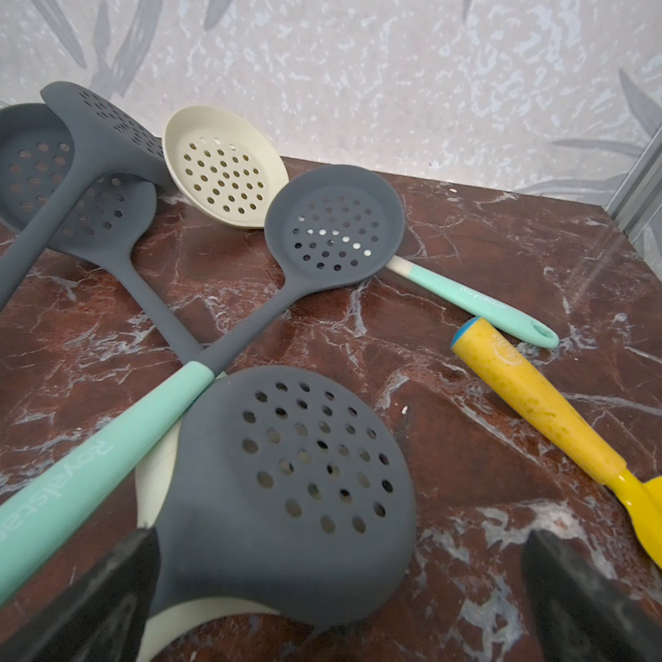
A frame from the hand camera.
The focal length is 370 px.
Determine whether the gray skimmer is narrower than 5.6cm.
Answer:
no
